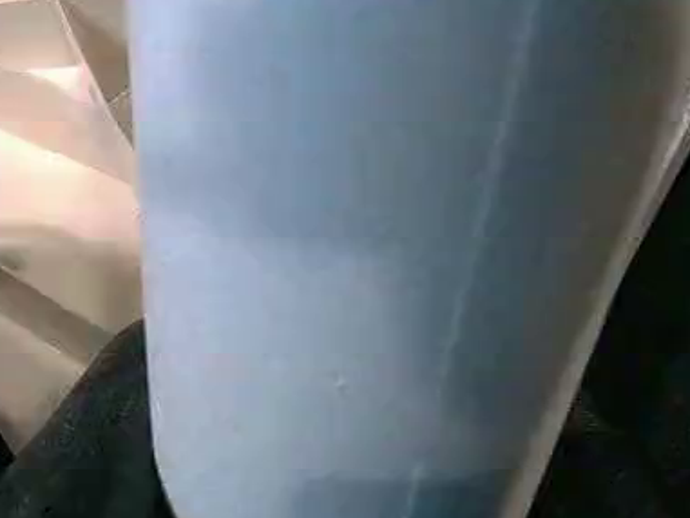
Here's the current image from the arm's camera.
From the viewpoint of this photo, the point at <359, 326> is 5.0 cm away.
The tube at <410, 221> sits 4.7 cm from the camera.
Seen from the camera, the point at <685, 471> lies at a depth of 21.2 cm.
From the look of it, the point at <383, 122> is 4.4 cm from the camera.
